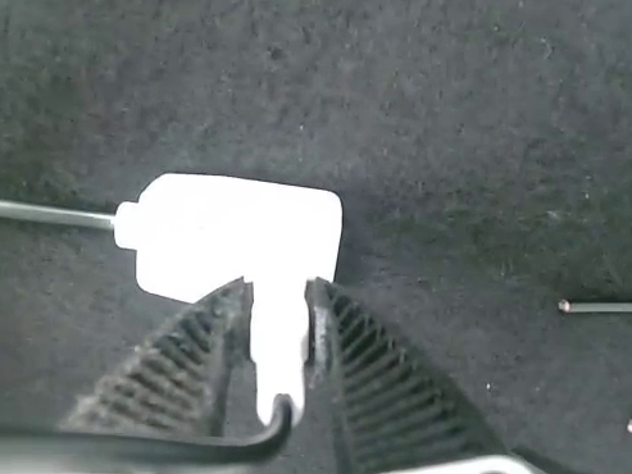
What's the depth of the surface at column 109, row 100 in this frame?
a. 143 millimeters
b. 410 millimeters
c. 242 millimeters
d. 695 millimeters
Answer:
a
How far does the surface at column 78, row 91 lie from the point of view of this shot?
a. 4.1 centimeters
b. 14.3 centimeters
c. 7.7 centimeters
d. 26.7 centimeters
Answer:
b
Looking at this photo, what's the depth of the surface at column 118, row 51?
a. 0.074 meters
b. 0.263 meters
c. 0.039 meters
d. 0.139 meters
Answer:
d
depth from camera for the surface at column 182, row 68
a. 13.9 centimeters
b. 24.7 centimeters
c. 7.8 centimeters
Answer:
a
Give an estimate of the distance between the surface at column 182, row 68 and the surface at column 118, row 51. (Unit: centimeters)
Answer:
1.6 centimeters
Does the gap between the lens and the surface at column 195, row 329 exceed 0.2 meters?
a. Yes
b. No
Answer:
b
